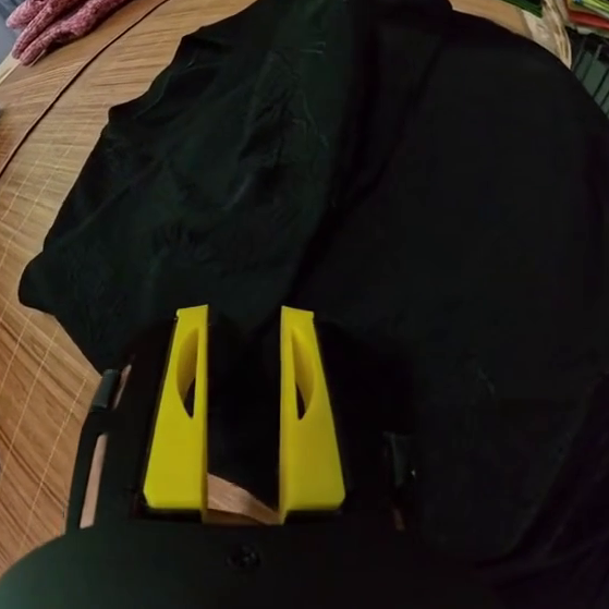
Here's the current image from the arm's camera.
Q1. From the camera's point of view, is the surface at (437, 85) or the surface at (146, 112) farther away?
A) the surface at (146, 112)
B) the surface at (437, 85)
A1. A

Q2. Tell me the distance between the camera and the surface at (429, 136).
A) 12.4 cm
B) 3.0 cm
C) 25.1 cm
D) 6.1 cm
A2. C

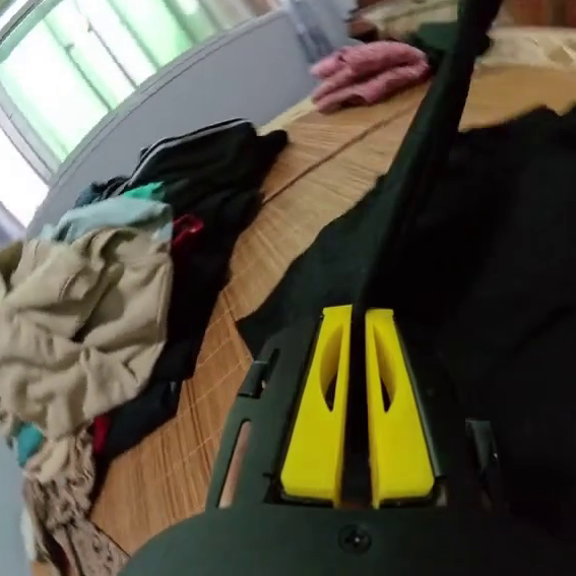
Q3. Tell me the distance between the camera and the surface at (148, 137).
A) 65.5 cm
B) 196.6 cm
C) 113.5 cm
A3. B

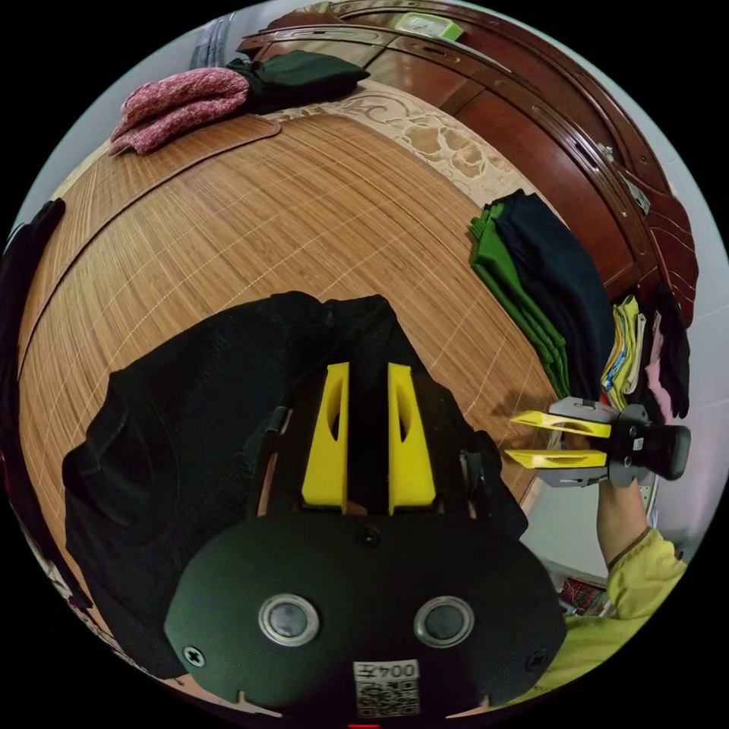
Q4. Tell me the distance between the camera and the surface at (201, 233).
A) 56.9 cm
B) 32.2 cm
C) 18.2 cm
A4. C

